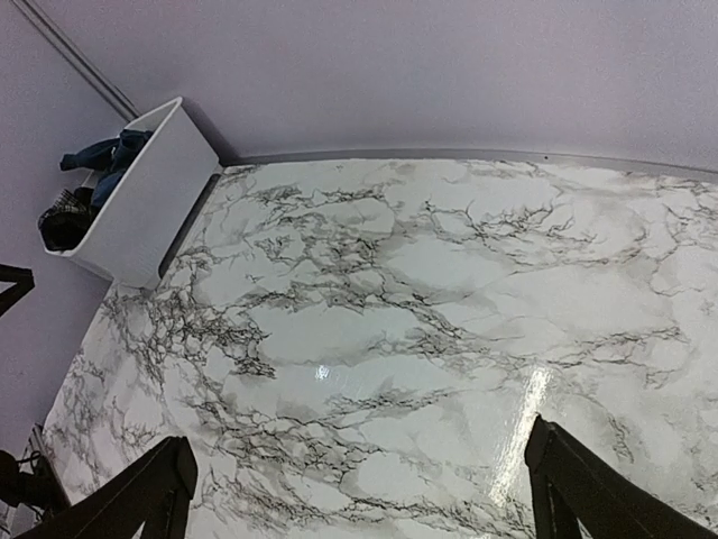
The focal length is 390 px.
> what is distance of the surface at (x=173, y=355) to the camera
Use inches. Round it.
20
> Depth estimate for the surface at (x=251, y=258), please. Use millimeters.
537
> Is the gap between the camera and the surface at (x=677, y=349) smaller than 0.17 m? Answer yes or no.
No
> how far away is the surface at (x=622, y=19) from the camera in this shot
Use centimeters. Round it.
23
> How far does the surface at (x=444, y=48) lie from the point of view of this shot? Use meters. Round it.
0.35
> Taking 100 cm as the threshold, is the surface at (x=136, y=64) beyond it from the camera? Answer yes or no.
No
